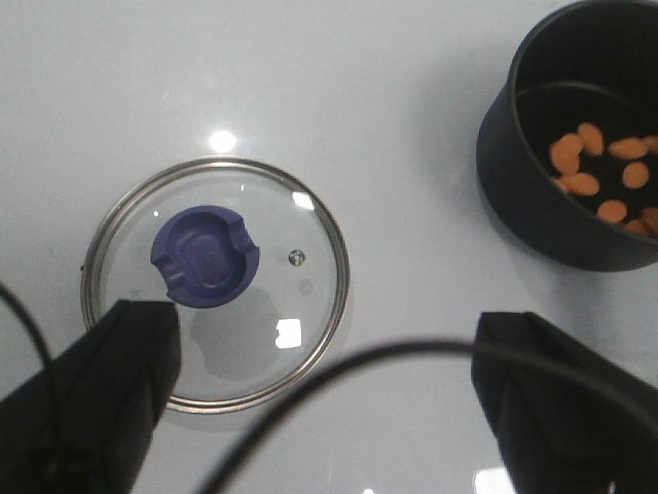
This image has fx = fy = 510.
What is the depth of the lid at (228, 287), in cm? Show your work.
Real size ≈ 17.3 cm
Endpoints: (130, 191), (310, 367)
Size in the image = √((310 - 130)² + (367 - 191)²) = 252 px
Distance = focal length · real size / size in the image = 510 · 17.3 / 252 = 35.0 cm
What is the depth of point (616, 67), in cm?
37.1
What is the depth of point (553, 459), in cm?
7.3
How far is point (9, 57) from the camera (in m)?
0.388
